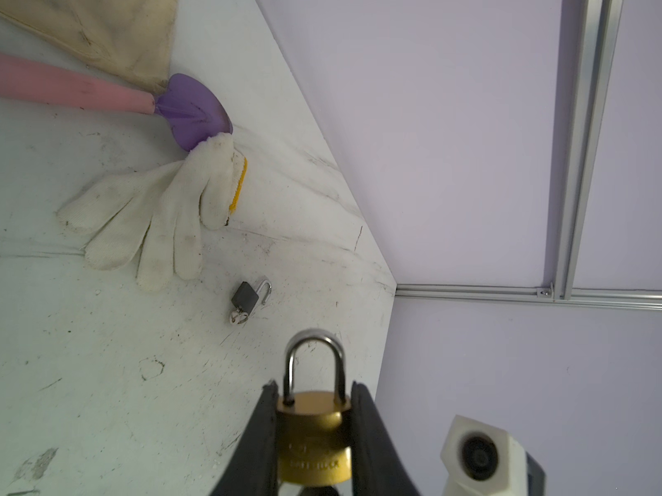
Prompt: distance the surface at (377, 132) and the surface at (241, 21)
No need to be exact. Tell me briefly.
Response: About 27 centimetres apart.

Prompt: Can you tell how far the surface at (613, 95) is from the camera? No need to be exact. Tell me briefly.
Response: Somewhere near 38 centimetres.

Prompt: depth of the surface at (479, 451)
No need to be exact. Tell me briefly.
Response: It's about 16 centimetres away.

